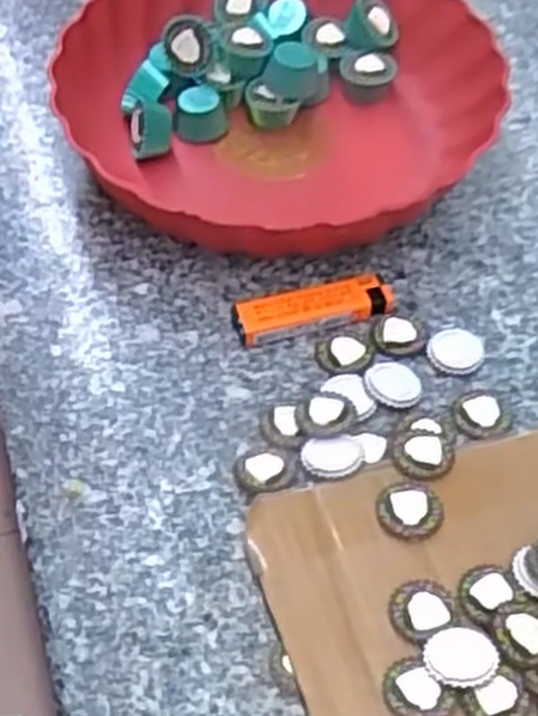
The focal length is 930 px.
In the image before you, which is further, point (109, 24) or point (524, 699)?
point (109, 24)

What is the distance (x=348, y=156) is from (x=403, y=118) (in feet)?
0.160

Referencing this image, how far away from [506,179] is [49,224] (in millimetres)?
261

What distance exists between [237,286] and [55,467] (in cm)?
14.3

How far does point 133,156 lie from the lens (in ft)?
1.852

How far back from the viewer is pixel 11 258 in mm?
518

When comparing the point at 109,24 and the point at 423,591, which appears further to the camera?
the point at 109,24

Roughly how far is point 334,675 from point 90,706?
9.9 cm

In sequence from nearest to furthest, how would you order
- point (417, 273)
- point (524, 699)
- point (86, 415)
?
point (524, 699) → point (86, 415) → point (417, 273)

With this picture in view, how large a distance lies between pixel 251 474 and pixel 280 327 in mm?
90

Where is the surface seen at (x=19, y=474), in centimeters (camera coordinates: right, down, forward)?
(-11.7, 5.4, 42.7)

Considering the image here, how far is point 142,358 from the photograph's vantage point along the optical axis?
1.558 feet

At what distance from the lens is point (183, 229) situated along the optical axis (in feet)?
1.581

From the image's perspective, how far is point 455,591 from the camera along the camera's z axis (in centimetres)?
38.4

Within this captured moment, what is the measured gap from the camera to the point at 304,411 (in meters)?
0.443

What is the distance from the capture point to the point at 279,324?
1.569 ft

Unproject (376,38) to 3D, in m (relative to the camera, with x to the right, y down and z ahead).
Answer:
(0.063, -0.187, 0.603)

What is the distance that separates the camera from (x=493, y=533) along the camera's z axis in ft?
1.324

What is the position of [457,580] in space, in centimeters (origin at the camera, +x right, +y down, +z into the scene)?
(7.9, 9.4, 38.7)

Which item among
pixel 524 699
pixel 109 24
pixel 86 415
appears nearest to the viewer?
pixel 524 699

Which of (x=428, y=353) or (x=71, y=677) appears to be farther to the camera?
(x=428, y=353)

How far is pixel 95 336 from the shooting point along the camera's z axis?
0.484m

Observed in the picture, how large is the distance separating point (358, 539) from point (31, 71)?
392 mm
